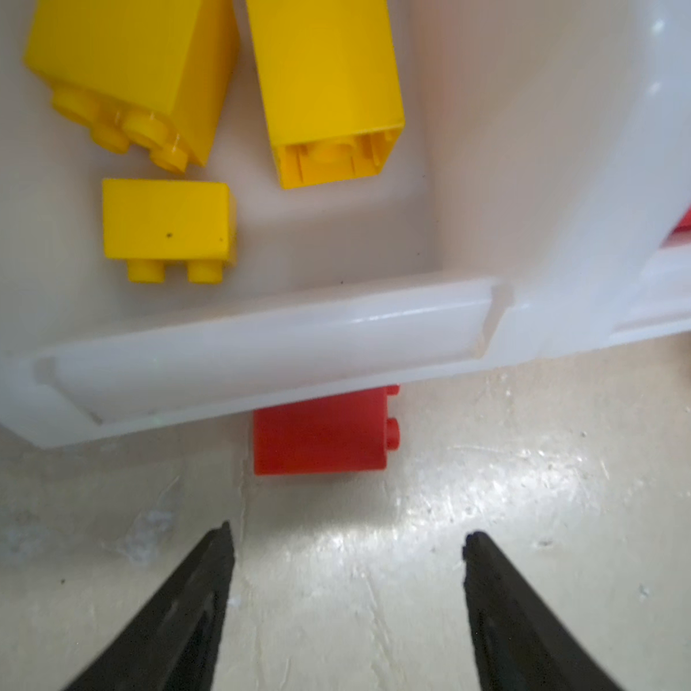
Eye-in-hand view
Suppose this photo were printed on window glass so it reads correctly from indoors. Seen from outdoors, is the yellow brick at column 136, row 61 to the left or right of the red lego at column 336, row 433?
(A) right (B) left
A
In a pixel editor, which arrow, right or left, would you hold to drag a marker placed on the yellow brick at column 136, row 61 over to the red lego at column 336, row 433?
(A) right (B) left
A
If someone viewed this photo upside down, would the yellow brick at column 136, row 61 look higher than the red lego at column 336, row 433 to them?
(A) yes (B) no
B
